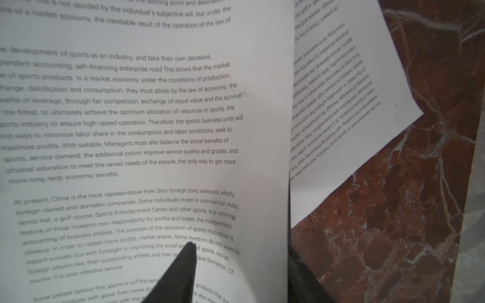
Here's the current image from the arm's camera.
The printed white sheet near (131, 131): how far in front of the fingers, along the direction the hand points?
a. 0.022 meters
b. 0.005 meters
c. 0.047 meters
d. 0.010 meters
c. 0.047 meters
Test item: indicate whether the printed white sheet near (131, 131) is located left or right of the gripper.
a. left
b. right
a. left
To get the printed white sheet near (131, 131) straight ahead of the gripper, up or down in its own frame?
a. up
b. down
a. up
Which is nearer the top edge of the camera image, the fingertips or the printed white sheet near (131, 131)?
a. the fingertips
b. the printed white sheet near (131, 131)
b. the printed white sheet near (131, 131)
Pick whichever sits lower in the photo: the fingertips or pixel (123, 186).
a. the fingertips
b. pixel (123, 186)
a. the fingertips
